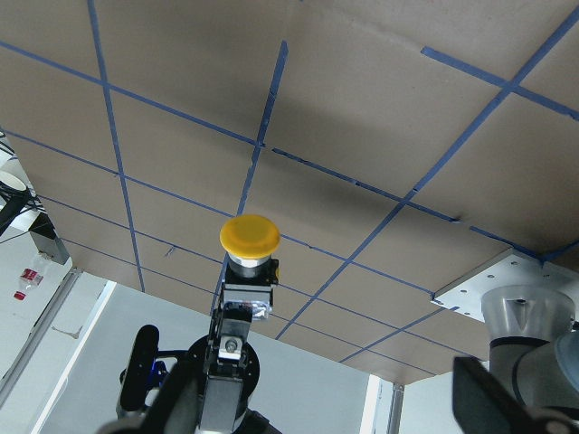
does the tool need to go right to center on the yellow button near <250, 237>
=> No.
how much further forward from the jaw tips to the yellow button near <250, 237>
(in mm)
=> 175 mm.
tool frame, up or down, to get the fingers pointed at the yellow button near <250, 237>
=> Up.
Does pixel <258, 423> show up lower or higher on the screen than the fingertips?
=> Lower.
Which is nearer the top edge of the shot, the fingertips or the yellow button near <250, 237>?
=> The yellow button near <250, 237>.
